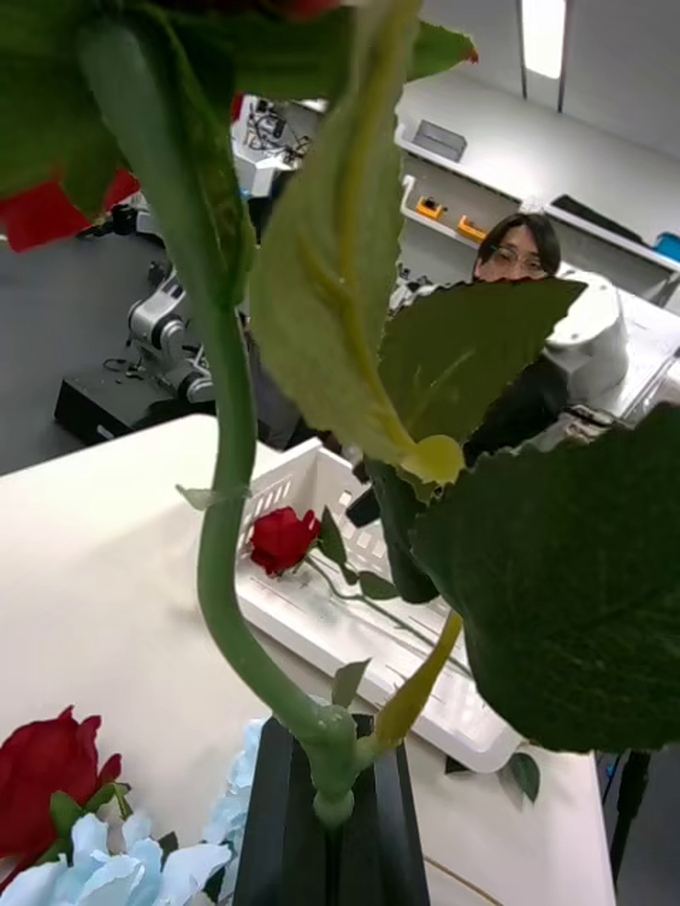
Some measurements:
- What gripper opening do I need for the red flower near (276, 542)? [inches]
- 3.5 in
